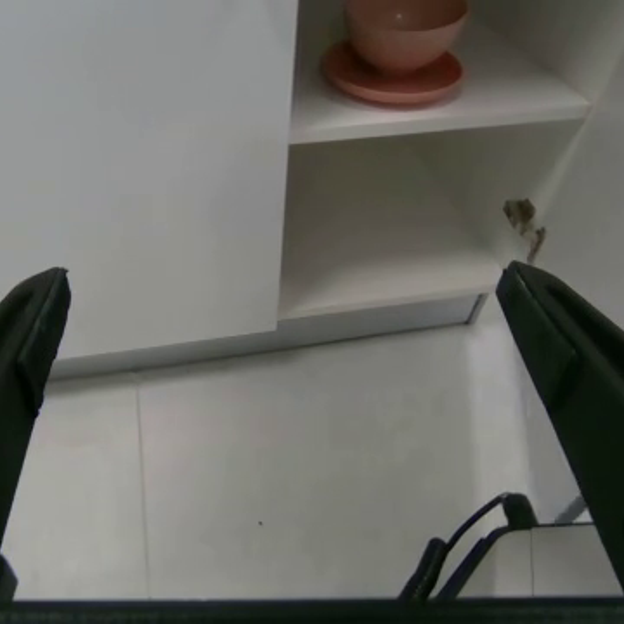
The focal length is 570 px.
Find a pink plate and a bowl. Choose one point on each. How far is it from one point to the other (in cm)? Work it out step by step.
Pink plate: at (413, 89), depth ≈ 67.6 cm
Bowl: at (416, 33), depth ≈ 64.8 cm
Gap across the image ≈ 5.2 cm
Depth gap = 67.6 - 64.8 = 2.8 cm
Total distance = √(gap across the image² + depth gap²) = √(5.2² + 2.8²) = 5.9 cm
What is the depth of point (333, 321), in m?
0.933
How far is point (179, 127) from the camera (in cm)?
58.7
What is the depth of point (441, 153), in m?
0.991
